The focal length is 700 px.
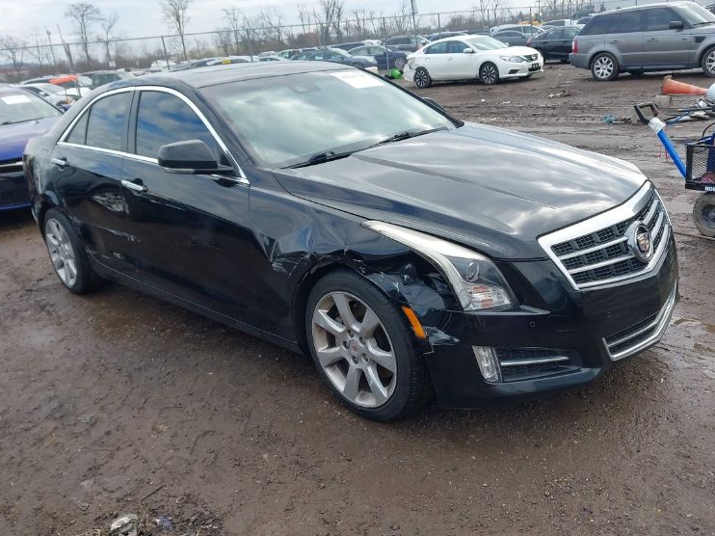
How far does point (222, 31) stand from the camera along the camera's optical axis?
31.5 meters

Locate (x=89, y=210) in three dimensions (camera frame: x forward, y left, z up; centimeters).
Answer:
(513, 197, 42)

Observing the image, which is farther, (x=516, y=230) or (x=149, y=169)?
(x=149, y=169)

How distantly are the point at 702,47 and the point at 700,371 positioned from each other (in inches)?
586

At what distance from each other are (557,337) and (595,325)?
0.61ft

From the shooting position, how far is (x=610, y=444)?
3.12 meters

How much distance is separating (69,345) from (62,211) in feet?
3.97

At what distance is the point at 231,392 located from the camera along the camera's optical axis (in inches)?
156

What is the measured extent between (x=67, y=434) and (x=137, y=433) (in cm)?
39

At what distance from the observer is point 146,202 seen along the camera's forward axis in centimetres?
443

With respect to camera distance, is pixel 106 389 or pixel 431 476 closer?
pixel 431 476

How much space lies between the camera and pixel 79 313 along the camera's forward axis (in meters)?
5.51

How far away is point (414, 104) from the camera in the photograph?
492 centimetres

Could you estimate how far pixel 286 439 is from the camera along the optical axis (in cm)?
346

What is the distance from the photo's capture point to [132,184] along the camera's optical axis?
455 centimetres

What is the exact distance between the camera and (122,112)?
4898mm

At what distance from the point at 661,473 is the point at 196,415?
231 centimetres

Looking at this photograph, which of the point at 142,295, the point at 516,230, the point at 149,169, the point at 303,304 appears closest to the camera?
the point at 516,230

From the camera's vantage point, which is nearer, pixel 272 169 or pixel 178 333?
pixel 272 169

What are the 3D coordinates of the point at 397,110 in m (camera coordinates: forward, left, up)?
(4.68, -0.27, 1.06)

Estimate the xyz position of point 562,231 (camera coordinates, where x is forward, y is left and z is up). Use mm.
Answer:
(3046, -899, 159)

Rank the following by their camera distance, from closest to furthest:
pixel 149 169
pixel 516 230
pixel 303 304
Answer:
pixel 516 230, pixel 303 304, pixel 149 169

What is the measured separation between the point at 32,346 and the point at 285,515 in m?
2.90
